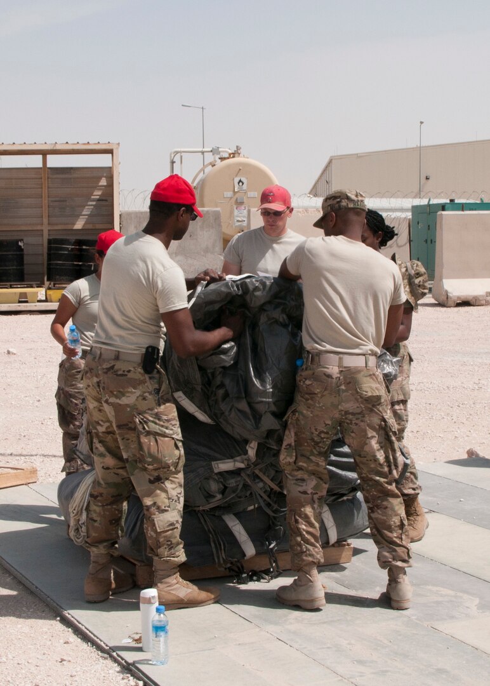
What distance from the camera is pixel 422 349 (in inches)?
535

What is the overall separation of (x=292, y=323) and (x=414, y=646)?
1.67 meters

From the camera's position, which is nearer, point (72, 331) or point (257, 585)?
point (257, 585)

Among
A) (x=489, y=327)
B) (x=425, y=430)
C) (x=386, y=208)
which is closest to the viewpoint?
(x=425, y=430)

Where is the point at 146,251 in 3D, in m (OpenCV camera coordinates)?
(-0.46, -0.42, 4.10)

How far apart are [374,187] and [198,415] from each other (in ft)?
160

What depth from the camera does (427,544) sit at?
5.25 metres

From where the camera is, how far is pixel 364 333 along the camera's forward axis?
421 cm

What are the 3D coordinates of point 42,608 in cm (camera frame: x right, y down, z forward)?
(-100, 131, 440)

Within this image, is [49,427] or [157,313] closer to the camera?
[157,313]

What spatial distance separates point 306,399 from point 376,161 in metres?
49.2

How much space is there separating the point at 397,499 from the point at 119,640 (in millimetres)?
1436

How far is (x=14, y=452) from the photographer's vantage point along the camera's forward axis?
7.85 metres

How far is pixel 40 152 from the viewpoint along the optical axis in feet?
59.3

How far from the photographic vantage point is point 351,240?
14.0ft

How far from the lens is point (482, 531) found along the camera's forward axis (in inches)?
215

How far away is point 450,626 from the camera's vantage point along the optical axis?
404 centimetres

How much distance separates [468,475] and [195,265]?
12.2 metres

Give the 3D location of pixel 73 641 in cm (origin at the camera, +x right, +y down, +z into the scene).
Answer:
(-76, 132, 395)

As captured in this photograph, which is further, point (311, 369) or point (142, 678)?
point (311, 369)

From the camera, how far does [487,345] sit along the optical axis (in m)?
14.0

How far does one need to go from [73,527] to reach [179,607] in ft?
2.86

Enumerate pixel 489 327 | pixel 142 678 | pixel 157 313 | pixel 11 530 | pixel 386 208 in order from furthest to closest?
pixel 386 208 > pixel 489 327 > pixel 11 530 > pixel 157 313 > pixel 142 678
